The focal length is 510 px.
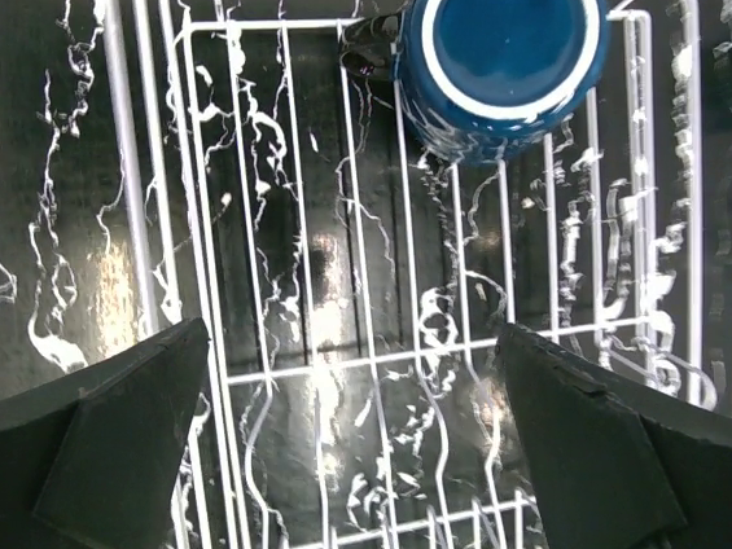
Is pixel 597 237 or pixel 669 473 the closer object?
pixel 669 473

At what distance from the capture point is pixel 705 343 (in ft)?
1.235

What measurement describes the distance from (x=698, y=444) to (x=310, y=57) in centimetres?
27.3

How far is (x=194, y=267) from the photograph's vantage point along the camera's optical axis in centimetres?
28.2

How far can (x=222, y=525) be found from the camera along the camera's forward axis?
302 mm

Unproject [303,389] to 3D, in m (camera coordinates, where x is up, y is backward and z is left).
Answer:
(-0.069, -0.305, 0.037)

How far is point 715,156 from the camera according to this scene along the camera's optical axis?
360mm

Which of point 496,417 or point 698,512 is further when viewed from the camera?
point 496,417

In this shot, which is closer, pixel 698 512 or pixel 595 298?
pixel 698 512

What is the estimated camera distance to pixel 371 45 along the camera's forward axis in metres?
0.280

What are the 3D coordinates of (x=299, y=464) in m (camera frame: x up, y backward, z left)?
(-0.116, -0.310, 0.041)

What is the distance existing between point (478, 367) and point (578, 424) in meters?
0.237

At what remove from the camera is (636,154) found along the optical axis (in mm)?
344

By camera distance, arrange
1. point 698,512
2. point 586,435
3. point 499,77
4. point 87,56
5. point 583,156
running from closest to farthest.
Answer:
1. point 698,512
2. point 586,435
3. point 499,77
4. point 87,56
5. point 583,156

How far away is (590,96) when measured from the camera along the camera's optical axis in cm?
33.0

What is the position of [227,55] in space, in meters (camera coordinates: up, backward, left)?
(0.120, -0.273, 0.076)

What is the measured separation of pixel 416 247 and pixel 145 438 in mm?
227

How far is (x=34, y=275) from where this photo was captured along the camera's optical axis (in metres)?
0.263

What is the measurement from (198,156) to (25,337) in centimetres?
13.4

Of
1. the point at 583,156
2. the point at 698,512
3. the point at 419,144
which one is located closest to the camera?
the point at 698,512

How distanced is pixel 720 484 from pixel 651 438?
0.014 metres

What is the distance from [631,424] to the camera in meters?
0.081

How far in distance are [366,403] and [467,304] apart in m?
0.089
